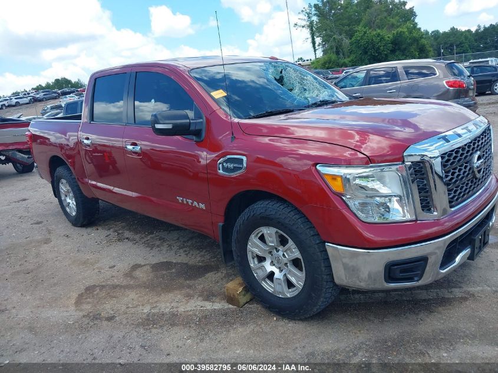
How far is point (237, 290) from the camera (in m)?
3.50
